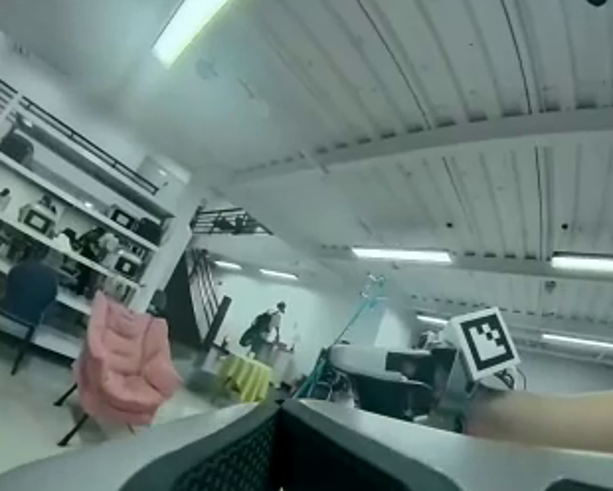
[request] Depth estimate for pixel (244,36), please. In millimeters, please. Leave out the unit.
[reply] 1964
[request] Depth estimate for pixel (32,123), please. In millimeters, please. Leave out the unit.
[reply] 1934
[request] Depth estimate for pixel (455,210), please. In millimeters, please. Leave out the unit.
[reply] 2989
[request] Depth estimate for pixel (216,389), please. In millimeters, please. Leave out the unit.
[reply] 3594
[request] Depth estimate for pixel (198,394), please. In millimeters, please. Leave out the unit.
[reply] 3362
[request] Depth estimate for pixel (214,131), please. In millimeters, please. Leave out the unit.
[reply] 3255
